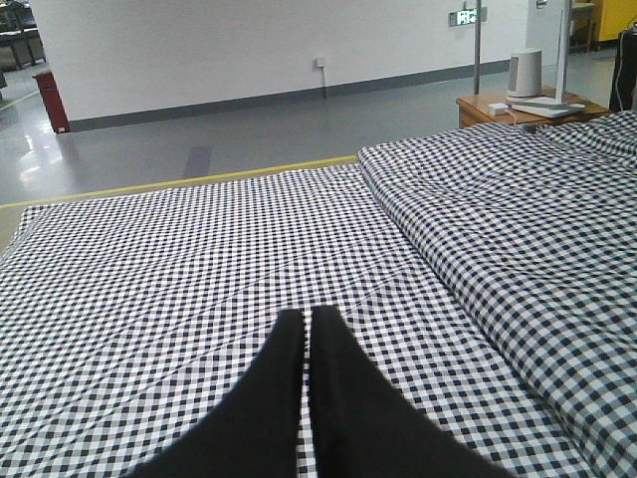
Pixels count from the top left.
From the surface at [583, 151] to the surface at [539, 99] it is 753 mm.
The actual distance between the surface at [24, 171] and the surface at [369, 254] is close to 3629 mm.
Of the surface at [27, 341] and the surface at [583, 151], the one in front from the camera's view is the surface at [27, 341].
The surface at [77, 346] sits 868 mm from the camera.
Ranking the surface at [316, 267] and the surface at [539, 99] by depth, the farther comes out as the surface at [539, 99].
